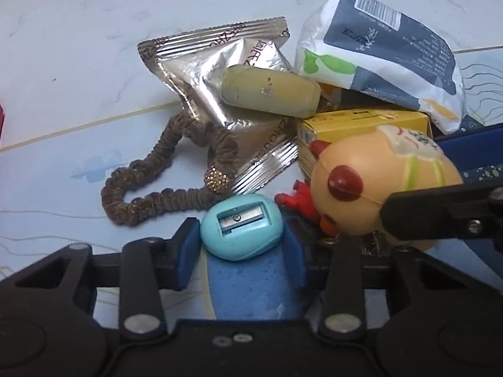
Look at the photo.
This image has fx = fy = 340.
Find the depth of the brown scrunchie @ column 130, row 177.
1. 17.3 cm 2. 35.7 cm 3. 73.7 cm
1.
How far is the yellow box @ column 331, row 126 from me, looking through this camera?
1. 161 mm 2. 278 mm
1.
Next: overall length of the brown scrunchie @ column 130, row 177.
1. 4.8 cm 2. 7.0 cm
2.
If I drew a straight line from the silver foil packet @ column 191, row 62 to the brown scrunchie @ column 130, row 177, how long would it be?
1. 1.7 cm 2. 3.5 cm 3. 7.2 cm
3.
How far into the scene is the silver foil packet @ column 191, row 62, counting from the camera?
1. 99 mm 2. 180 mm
2.
